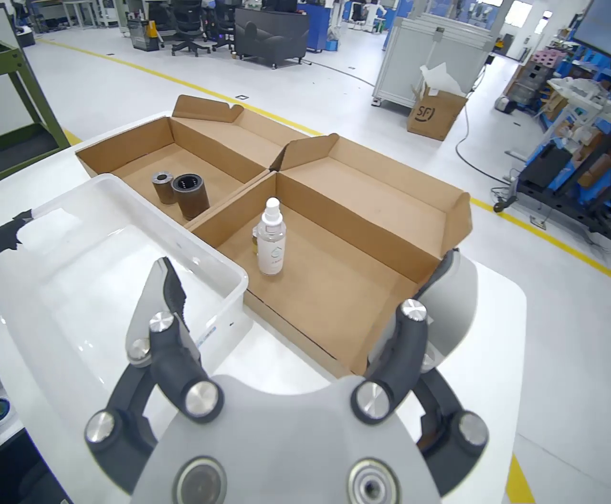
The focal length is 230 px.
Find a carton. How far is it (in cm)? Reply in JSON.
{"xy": [437, 114], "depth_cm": 192.6}
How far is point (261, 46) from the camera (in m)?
2.945
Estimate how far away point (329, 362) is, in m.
0.263
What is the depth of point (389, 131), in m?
2.090
